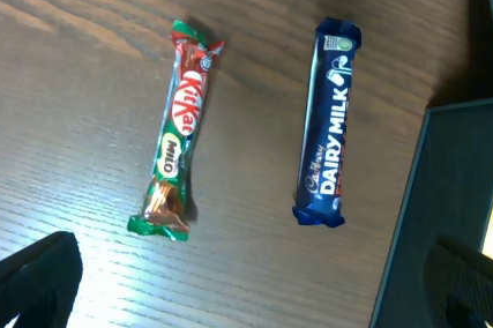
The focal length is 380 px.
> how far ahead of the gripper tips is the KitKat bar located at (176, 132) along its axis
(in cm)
The approach-axis offset between the TCP and the KitKat bar located at (176, 132) is 13.5 centimeters.
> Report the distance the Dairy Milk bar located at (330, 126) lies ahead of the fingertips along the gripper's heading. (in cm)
Ignoring sideways offset, the Dairy Milk bar located at (330, 126) is ahead of the fingertips along the tool axis by 15.6 centimeters.
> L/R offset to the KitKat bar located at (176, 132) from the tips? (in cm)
Seen from the wrist camera, the KitKat bar located at (176, 132) is offset from the fingertips by 4.5 centimeters left.
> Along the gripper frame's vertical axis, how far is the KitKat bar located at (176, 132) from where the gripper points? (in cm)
The gripper's vertical error to the KitKat bar located at (176, 132), expressed in its own frame, is 3.7 centimeters down.
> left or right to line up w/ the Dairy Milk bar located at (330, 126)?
From the hand's current position, the Dairy Milk bar located at (330, 126) is to the right.
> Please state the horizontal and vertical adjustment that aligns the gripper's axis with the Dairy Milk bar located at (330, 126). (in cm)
Aligning the claw with the Dairy Milk bar located at (330, 126) in the tool frame takes 5.6 centimeters right and 4.3 centimeters down.
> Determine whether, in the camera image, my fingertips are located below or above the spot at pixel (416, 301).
The fingertips appear above the spot at pixel (416, 301) in the camera image.
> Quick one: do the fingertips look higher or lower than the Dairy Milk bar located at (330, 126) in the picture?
In the picture, the fingertips appear lower than the Dairy Milk bar located at (330, 126).
